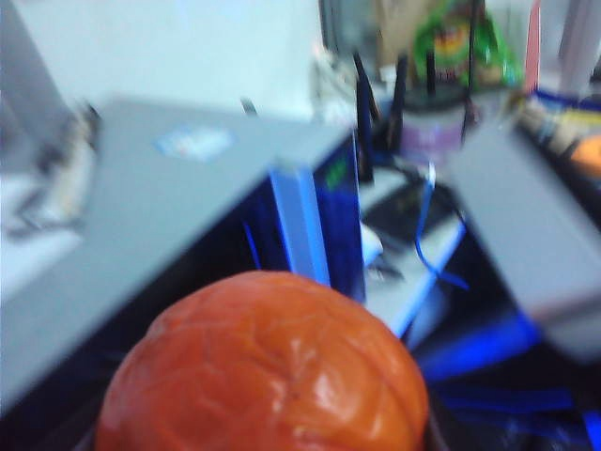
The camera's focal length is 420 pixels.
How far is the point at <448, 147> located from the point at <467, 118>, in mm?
61 mm

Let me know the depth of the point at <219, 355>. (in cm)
7.9 cm

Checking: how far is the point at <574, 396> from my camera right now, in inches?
5.5 in

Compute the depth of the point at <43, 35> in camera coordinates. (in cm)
51.6 cm

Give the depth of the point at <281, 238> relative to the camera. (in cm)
38.3 cm

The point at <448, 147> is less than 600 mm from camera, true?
no

